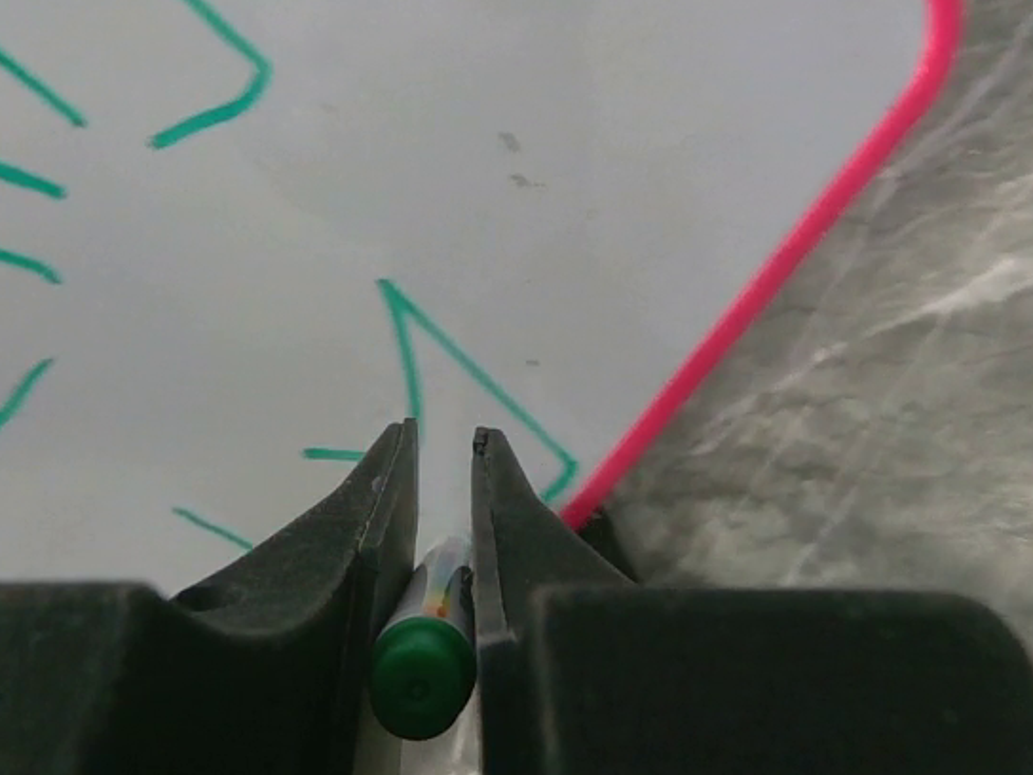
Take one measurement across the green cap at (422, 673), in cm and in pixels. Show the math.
Physical size ≈ 1.2 cm
Endpoints: (414, 740), (430, 618)
Size in pixels = √((430 − 414)² + (740 − 618)²) = 123 px
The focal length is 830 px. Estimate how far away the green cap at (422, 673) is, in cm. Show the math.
Distance = focal length × physical size / size in pixels = 830 × 1.2 / 123 = 8.1 cm
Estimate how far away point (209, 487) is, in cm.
19.3
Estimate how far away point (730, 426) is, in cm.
19.6
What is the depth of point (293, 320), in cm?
17.3
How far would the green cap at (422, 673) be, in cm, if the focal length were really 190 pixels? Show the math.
Distance = focal length × physical size / size in pixels = 190 × 1.2 / 123 = 1.9 cm
